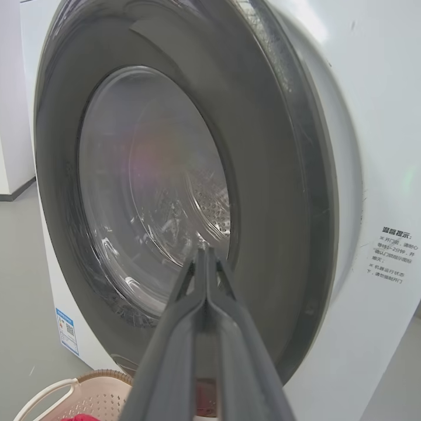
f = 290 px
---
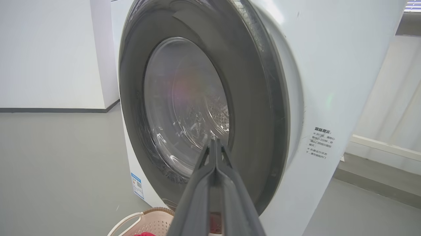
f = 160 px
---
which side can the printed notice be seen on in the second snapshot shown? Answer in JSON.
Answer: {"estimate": "right"}
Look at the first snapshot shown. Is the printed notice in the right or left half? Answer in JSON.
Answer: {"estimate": "right"}
